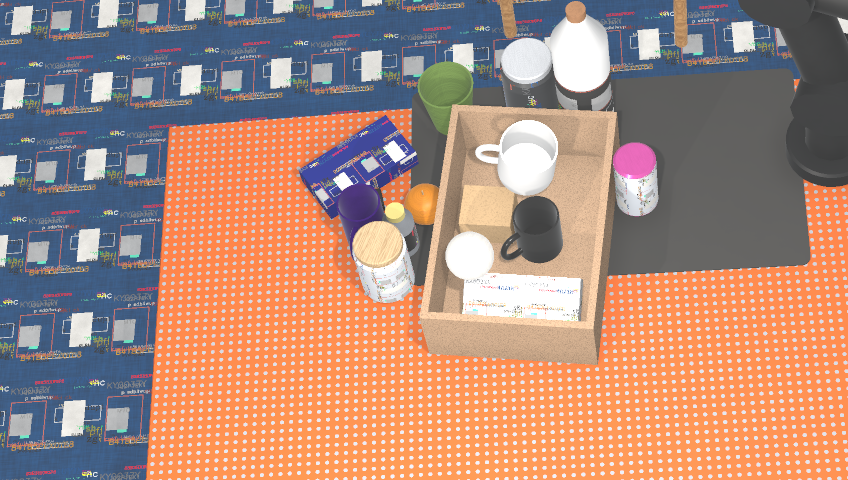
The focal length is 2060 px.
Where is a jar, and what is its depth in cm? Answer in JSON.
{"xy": [528, 75], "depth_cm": 323.0}
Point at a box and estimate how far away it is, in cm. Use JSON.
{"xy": [359, 163], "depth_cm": 331.5}
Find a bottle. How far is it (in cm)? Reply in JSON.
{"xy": [581, 62], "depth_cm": 312.2}
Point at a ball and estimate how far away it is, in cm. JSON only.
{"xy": [469, 255], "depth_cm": 308.5}
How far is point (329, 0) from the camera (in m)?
4.71
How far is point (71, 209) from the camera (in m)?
4.52
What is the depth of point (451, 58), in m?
4.59
